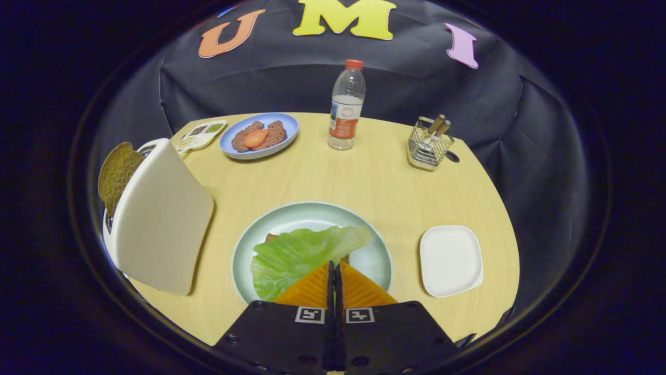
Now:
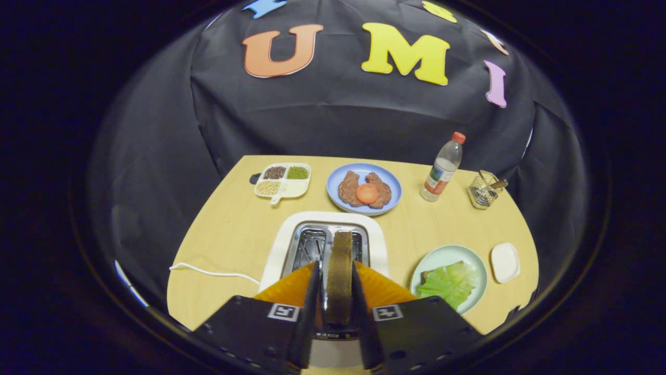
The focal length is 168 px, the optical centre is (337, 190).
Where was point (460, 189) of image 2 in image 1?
[396, 144]
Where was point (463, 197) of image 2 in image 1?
[399, 153]
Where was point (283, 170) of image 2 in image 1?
[205, 127]
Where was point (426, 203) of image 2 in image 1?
[331, 151]
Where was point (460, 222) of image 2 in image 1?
[378, 178]
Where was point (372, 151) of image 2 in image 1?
[304, 108]
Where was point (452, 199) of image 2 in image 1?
[374, 151]
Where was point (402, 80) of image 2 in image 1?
[337, 39]
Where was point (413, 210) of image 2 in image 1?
[307, 157]
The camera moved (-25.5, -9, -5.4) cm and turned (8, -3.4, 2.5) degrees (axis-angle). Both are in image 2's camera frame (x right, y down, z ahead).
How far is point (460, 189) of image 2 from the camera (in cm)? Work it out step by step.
In image 1: (396, 144)
Lens distortion: too large to triangulate
Depth by eye ≈ 49.4 cm
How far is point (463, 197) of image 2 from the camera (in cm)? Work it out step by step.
In image 1: (399, 153)
Lens distortion: too large to triangulate
Depth by eye ≈ 46.2 cm
